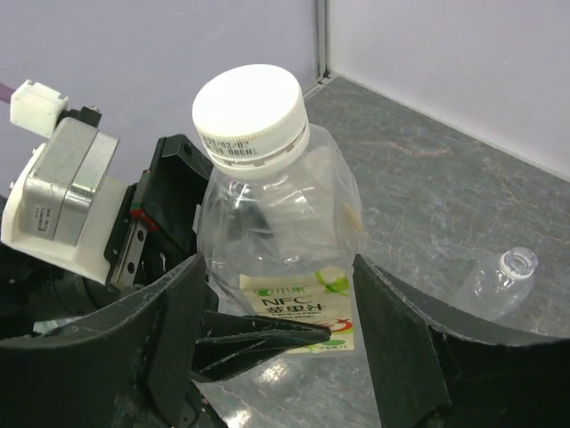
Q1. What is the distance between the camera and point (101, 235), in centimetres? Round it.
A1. about 17 cm

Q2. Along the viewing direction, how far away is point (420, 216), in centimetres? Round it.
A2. about 63 cm

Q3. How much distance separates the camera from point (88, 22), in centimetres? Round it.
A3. about 50 cm

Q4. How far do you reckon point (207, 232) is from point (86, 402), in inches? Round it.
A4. about 4 in

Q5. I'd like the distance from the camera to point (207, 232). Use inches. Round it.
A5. about 6 in

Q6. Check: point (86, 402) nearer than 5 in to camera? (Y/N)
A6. Y

